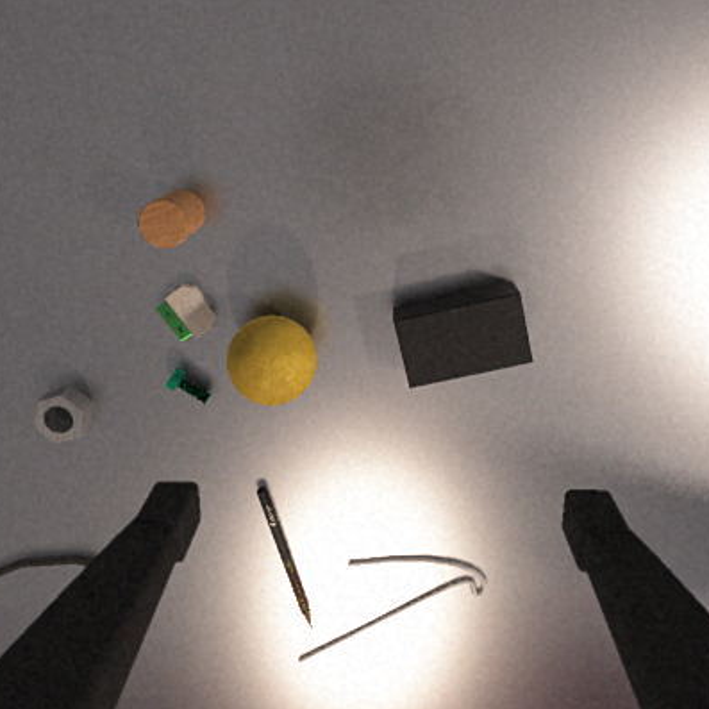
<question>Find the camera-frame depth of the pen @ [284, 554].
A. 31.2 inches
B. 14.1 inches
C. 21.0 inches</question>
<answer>C</answer>
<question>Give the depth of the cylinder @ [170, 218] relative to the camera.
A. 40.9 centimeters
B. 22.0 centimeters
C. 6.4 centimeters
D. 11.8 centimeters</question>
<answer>A</answer>
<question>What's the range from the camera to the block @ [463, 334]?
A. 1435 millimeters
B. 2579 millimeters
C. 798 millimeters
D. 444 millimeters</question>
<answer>D</answer>
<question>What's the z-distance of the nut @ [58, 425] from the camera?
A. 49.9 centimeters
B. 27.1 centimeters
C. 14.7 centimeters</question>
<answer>A</answer>
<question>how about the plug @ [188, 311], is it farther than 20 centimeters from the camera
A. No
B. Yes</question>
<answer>B</answer>
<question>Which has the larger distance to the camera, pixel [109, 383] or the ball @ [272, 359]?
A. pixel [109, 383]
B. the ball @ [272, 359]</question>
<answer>A</answer>
